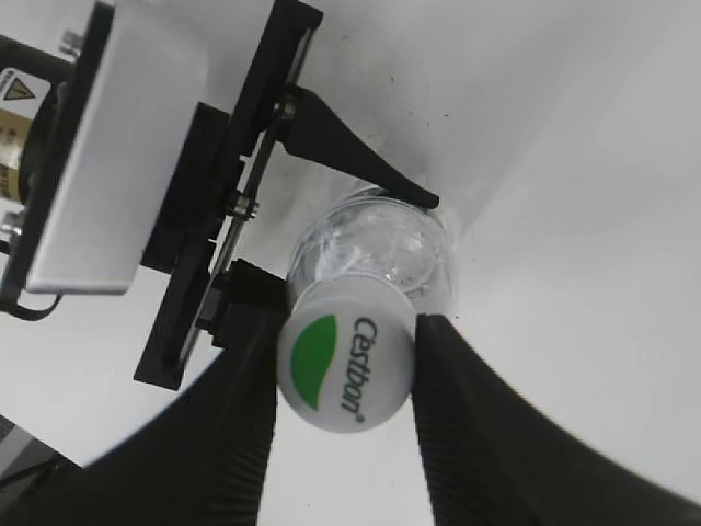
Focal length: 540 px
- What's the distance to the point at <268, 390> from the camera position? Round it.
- Around 10cm.
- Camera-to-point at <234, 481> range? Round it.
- Around 8cm.
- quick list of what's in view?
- clear bottle, white cap, black grippers, white surface
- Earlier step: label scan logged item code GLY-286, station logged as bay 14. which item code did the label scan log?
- GLY-286
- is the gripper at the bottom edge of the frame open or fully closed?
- partly open, fingers either side of the cap
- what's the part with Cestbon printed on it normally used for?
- sealing a bottle
